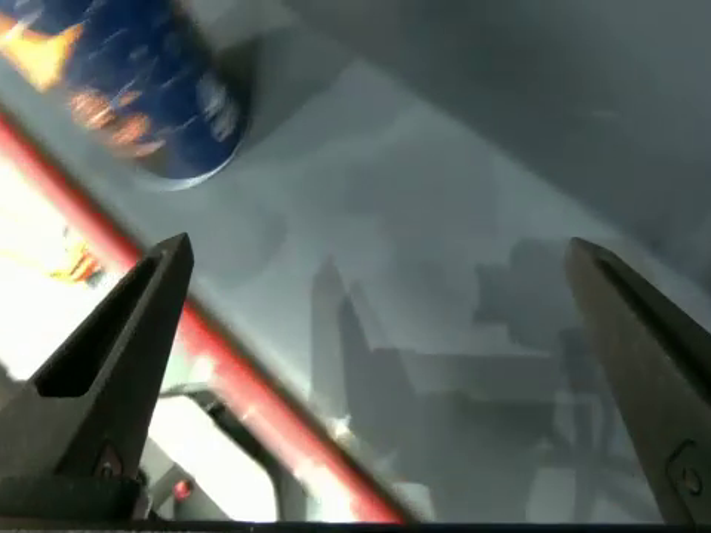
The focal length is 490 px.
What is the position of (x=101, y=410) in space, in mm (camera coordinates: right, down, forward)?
(-40, 23, 75)

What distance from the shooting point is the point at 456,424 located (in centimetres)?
20.3

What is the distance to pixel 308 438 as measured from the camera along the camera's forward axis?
206 millimetres

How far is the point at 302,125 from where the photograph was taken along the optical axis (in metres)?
0.251

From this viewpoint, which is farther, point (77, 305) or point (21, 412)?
point (77, 305)

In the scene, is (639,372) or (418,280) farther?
(418,280)

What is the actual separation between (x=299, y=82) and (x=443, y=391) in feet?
0.572

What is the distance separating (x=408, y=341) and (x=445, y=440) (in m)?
0.044

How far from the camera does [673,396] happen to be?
0.082 m

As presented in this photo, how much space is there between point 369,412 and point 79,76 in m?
0.169

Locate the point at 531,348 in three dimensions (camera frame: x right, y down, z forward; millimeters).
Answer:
(76, 36, 210)

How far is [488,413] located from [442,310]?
48 mm

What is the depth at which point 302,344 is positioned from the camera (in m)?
0.218

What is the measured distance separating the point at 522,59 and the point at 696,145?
93mm

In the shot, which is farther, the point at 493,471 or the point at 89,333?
the point at 493,471

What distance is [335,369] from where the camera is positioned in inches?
8.40

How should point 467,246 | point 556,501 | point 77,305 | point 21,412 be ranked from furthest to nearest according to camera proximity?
point 77,305 > point 467,246 > point 556,501 > point 21,412

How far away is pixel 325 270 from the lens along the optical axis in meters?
0.227

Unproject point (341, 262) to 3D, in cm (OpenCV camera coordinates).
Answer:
(-0.7, -0.2, 22.7)

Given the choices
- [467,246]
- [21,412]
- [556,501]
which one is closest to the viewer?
[21,412]

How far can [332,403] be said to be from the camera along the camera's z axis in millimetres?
209

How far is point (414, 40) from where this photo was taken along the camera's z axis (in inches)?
10.27

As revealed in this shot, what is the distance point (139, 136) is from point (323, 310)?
10.8 centimetres
